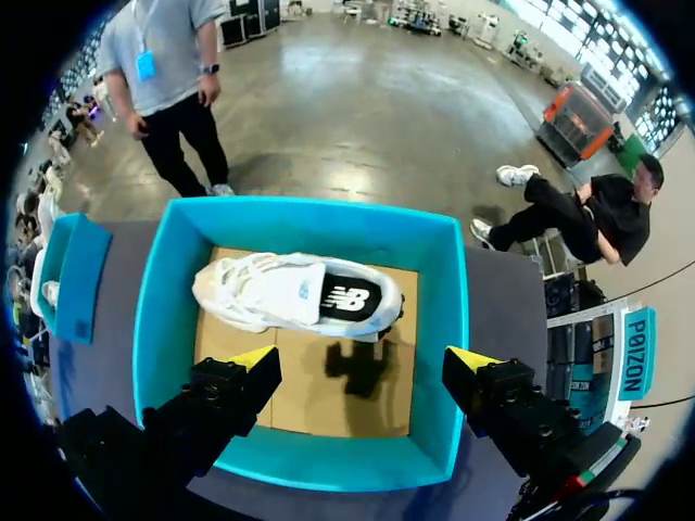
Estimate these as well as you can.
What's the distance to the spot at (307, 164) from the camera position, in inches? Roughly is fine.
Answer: 54
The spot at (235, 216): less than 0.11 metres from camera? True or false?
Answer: false
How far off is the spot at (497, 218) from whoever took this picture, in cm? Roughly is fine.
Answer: 143
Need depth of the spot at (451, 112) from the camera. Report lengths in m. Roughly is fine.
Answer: 1.87
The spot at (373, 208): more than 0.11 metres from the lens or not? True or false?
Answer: true
